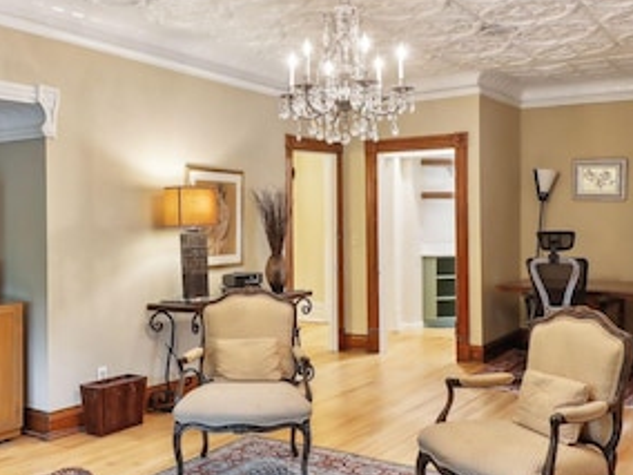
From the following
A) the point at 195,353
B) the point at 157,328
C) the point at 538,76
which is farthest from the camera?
the point at 538,76

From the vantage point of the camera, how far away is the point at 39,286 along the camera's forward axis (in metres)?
4.55

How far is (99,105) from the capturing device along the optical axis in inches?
190

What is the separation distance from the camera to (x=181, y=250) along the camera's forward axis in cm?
539

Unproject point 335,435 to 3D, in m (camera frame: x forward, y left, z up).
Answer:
(4.68, -0.11, -1.28)

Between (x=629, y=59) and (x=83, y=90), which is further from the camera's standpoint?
(x=629, y=59)

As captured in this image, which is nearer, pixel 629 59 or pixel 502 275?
pixel 629 59

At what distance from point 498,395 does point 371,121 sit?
9.73ft

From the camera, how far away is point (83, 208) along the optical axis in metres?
4.73

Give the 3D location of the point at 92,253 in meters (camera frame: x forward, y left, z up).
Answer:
(4.81, 1.52, -0.11)

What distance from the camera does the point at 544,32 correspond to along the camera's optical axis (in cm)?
534

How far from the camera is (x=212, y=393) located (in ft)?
12.7

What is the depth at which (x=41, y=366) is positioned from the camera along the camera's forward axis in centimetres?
458

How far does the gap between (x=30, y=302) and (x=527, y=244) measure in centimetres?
521

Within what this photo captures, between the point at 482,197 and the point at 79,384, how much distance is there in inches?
162

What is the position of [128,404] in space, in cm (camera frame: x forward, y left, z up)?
(478, 127, -112)

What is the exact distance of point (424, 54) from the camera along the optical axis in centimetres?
598

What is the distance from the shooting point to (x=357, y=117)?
3709mm

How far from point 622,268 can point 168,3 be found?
17.0ft

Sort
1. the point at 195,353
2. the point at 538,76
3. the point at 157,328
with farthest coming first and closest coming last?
the point at 538,76, the point at 157,328, the point at 195,353

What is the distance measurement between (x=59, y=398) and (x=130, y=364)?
63cm

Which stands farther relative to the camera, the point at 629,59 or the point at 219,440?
the point at 629,59

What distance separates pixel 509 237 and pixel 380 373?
2139 mm
